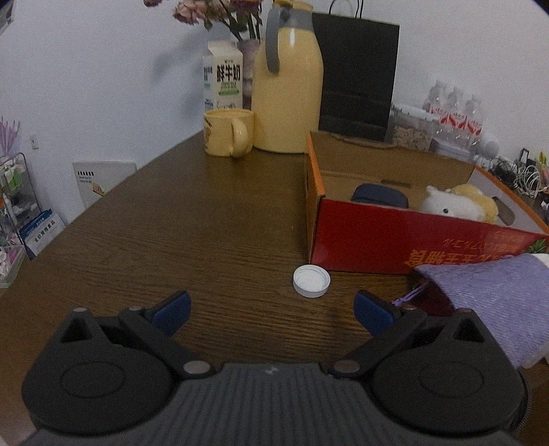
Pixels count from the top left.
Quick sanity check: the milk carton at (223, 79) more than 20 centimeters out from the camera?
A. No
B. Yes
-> B
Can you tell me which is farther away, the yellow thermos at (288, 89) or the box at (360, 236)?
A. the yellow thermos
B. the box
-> A
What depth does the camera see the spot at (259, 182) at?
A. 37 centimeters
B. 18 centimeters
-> A
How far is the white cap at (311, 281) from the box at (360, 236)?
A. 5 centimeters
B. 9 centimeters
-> A
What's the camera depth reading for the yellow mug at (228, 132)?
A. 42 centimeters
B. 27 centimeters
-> A
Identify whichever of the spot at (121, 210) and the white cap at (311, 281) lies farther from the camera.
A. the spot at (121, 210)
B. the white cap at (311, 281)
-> A
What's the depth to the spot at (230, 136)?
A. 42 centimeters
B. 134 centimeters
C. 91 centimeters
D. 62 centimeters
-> A
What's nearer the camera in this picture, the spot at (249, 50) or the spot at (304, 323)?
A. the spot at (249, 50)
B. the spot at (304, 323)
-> B
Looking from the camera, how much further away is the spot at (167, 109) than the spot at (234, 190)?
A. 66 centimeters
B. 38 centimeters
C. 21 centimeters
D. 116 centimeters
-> B
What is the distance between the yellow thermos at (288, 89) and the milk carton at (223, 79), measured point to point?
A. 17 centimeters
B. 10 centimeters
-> A
